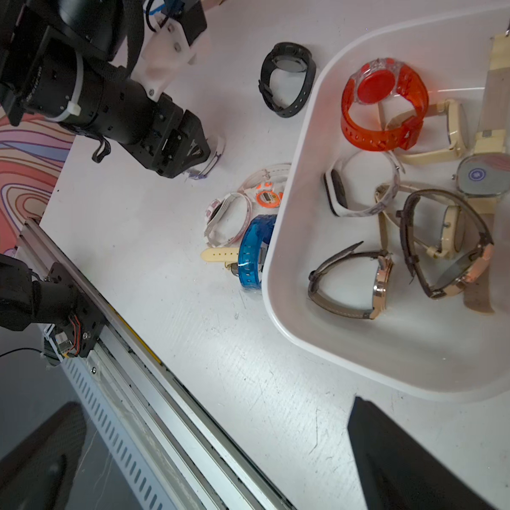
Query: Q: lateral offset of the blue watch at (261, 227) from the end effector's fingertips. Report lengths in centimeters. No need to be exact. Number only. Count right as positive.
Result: 4
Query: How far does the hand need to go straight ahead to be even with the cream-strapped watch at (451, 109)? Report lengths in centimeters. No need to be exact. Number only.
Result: 19
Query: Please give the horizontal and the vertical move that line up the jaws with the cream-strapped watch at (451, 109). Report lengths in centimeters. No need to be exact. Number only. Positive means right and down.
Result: (18, -8)
